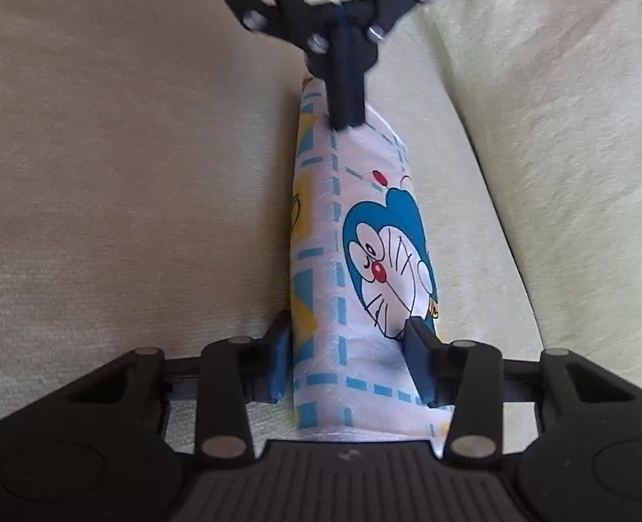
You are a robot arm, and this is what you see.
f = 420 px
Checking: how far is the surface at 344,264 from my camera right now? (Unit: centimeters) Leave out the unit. 15.1
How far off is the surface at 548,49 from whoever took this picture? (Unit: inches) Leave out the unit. 14.6
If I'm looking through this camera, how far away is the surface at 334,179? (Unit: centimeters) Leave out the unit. 17.0
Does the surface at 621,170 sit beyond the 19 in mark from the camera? no
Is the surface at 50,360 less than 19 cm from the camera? yes
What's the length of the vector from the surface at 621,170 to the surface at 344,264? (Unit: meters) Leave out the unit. 0.362
